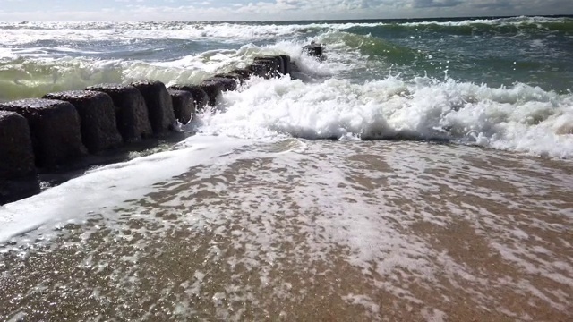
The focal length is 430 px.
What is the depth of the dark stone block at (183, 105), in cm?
479.7
